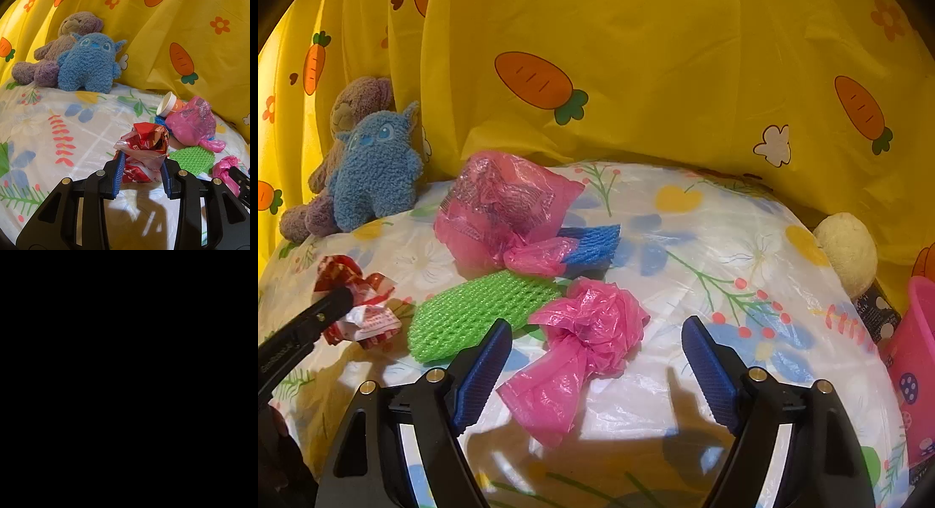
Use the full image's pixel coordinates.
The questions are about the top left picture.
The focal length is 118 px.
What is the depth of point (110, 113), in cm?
26.0
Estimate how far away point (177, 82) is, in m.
0.423
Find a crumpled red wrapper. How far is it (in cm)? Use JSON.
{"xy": [143, 152], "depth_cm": 10.0}
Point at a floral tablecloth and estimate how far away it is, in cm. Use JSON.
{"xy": [47, 125], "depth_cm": 17.0}
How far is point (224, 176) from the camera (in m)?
0.162
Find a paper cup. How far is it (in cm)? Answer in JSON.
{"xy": [168, 104], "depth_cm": 27.1}
